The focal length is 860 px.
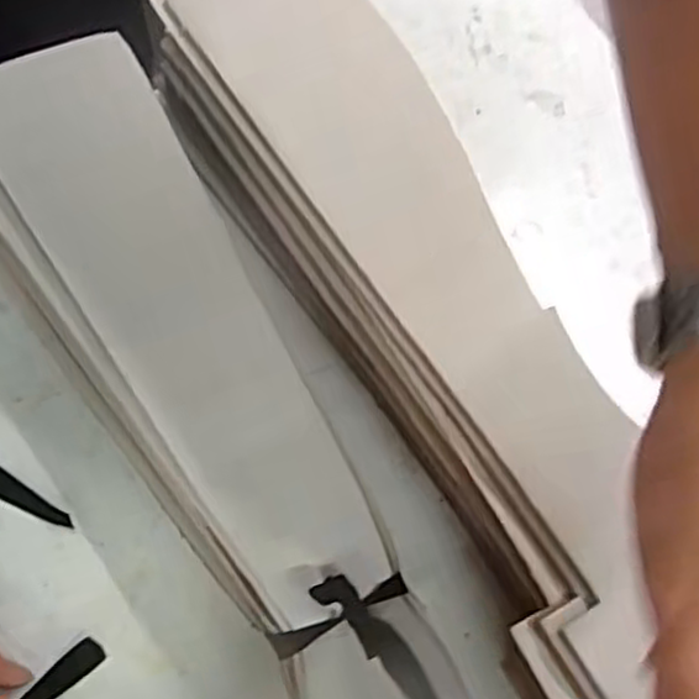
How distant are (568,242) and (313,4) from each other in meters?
0.196

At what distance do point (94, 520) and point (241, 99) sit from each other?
229 mm

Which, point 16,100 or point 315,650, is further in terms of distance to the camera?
point 16,100

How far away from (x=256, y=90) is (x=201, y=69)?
0.036 meters

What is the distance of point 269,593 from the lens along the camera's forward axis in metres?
0.368

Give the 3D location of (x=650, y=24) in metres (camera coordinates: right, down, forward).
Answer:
(0.086, -0.092, 0.288)

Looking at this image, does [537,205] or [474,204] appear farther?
[537,205]

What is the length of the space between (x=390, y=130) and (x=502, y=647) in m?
0.269

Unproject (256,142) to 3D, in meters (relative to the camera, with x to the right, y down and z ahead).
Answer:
(-0.050, -0.102, 0.462)

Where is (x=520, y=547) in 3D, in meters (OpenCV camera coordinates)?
(0.078, 0.094, 0.400)

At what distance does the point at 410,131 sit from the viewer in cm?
46.8

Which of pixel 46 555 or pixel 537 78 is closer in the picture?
pixel 46 555

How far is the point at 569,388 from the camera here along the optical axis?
416 mm

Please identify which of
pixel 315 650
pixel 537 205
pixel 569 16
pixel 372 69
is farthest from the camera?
pixel 569 16

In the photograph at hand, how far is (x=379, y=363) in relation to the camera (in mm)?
455

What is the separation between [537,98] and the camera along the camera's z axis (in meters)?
0.573

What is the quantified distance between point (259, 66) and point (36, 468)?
0.781 ft

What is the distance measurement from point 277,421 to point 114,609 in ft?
0.439

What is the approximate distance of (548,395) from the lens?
415 mm

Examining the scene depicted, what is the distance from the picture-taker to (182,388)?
1.296ft

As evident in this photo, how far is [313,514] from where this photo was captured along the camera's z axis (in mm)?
374

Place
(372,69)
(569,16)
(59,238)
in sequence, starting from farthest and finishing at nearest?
1. (569,16)
2. (372,69)
3. (59,238)

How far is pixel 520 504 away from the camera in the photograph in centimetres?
39.9
